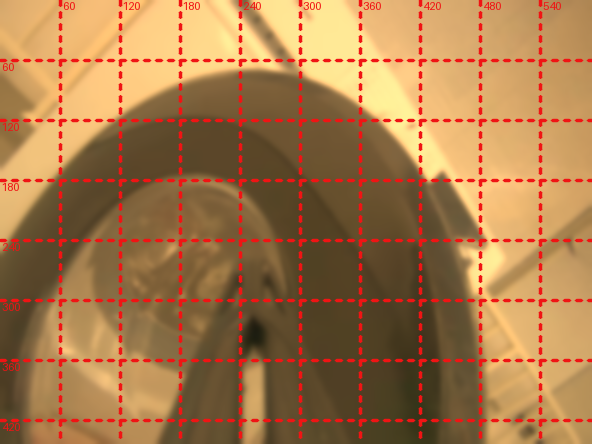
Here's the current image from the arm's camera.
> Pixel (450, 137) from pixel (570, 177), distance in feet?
2.2 ft.
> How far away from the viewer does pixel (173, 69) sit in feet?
1.2 ft.
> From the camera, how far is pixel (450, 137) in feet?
5.2 ft.
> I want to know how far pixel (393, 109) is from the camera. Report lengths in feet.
1.5 ft.
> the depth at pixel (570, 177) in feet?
5.6 ft.
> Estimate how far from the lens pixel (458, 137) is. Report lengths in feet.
5.2 ft.
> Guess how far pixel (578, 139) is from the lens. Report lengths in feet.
5.4 ft.
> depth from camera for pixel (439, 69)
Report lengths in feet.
4.9 ft.
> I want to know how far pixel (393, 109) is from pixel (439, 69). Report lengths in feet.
4.2 ft.
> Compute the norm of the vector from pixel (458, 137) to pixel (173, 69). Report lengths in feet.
5.0 ft.
